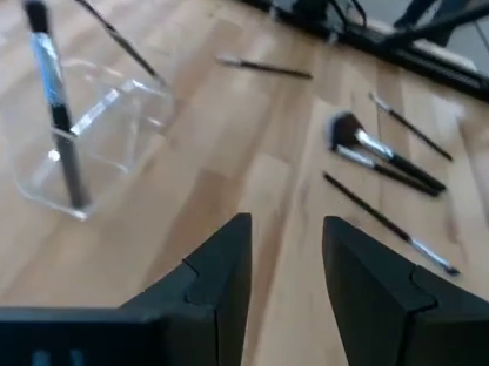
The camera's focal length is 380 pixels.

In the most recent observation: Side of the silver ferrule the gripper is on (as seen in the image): left
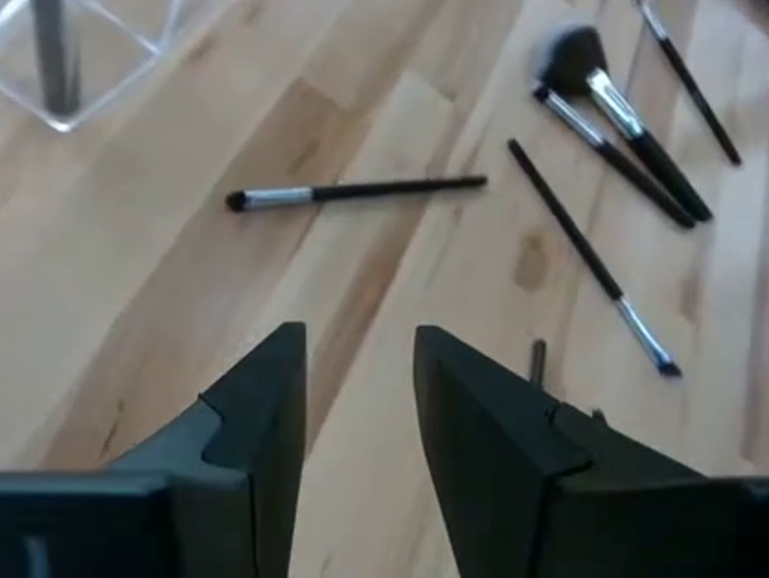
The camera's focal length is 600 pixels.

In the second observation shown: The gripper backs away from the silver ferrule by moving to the left.
